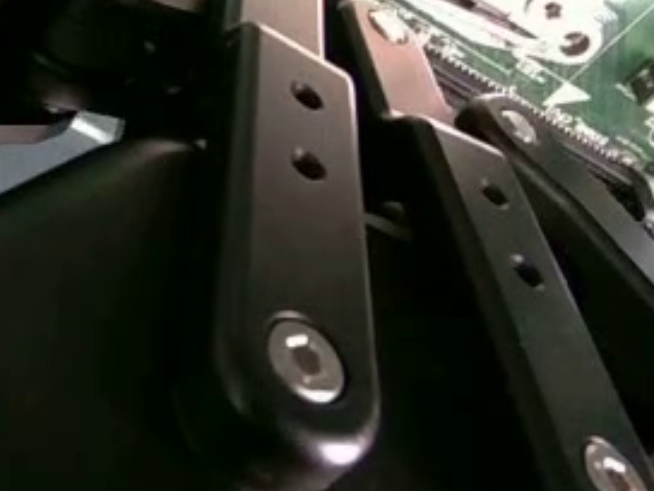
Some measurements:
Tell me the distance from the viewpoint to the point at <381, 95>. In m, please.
0.119
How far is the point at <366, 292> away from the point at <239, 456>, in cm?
2.0
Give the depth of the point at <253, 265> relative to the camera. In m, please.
0.078
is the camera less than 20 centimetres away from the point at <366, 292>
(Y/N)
Y
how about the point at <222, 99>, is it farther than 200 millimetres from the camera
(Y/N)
N
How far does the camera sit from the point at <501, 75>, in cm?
18.6
